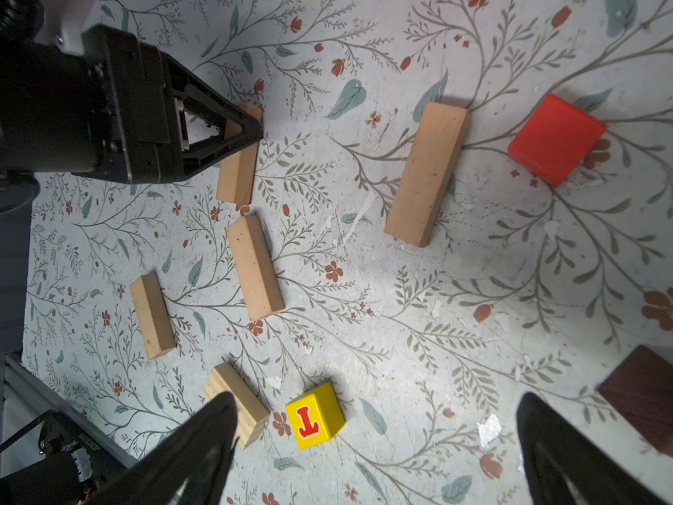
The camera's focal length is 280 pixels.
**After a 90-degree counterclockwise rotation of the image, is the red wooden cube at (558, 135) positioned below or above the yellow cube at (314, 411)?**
Above.

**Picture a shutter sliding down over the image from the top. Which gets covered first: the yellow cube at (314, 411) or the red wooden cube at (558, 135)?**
The red wooden cube.

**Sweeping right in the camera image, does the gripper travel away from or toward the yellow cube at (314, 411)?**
Away from.

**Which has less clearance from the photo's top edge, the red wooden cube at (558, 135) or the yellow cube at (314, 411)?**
The red wooden cube.

